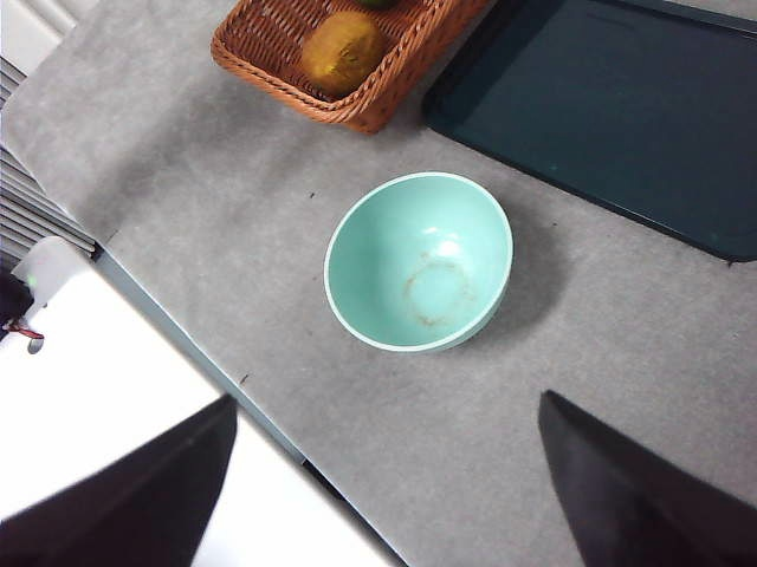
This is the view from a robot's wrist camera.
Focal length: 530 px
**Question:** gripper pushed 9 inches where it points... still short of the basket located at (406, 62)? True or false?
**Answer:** true

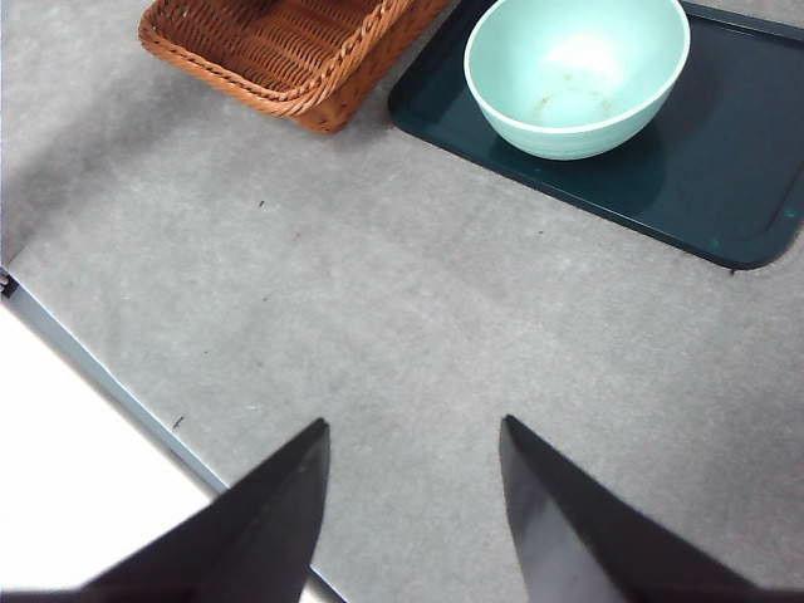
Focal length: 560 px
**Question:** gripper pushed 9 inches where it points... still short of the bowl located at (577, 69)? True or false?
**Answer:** true

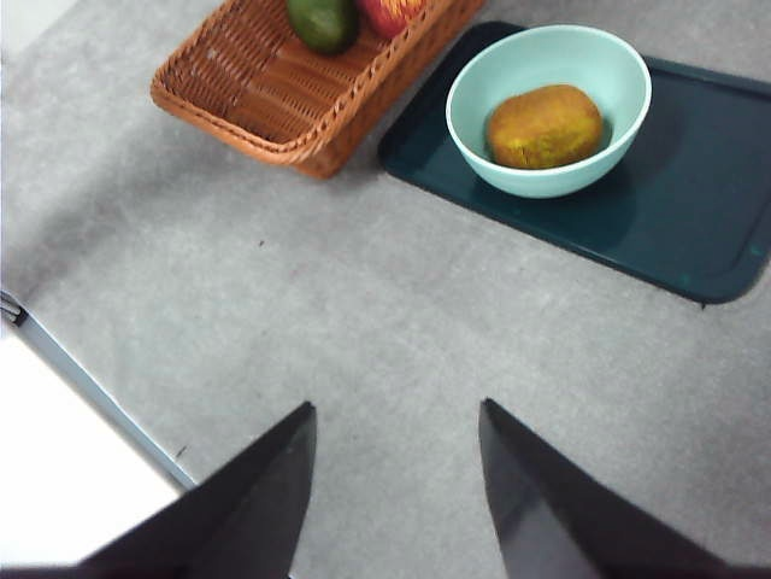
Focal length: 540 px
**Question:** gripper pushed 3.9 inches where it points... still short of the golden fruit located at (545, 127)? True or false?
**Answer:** true

